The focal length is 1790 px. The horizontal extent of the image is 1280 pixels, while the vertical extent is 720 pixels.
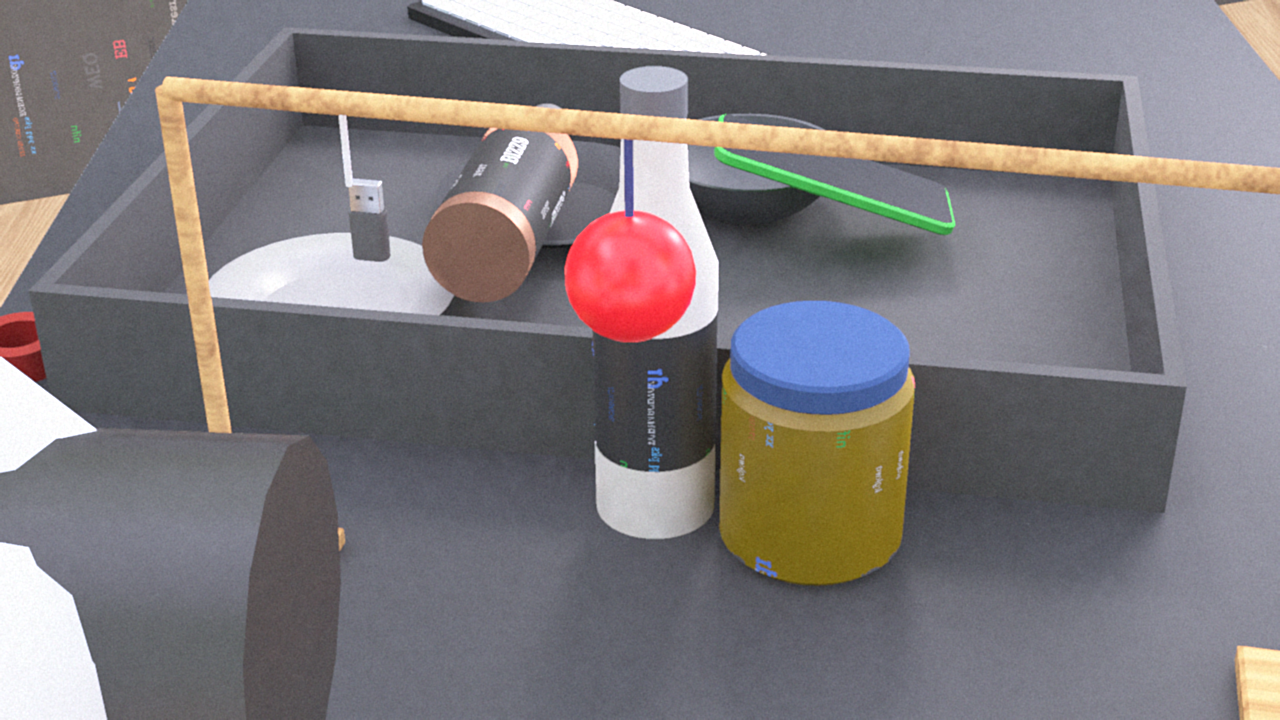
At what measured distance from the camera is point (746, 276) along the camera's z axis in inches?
44.00

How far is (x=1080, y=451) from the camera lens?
0.90 metres

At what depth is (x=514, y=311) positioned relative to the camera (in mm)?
1082

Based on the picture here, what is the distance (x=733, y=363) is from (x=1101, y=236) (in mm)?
427

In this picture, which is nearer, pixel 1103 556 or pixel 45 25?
pixel 1103 556

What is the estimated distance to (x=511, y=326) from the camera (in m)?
0.92

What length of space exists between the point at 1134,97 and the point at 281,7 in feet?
2.45

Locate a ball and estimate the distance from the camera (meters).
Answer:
(630, 276), 0.654 meters

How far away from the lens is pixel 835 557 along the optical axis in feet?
2.76

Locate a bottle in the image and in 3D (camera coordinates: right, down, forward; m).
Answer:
(668,369), at (0.013, 0.004, 0.840)

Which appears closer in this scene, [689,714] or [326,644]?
[326,644]

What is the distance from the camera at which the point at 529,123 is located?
0.65 metres

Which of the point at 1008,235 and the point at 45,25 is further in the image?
the point at 45,25

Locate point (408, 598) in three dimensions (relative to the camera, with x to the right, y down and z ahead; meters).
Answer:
(-0.110, 0.113, 0.851)

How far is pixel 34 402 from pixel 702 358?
0.50 m

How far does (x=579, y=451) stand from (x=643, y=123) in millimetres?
335

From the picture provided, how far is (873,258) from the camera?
113.7cm

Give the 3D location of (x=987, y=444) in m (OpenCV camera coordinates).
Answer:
(0.175, 0.043, 0.903)

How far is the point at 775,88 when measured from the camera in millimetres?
1243
